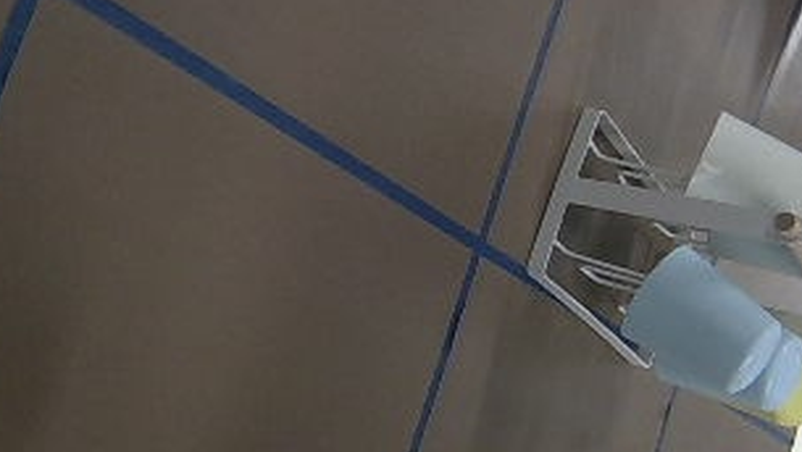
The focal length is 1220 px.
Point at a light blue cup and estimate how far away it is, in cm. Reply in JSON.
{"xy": [711, 340], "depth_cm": 79.5}
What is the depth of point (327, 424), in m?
0.71
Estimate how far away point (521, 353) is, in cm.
88.3
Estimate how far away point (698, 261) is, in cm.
82.2
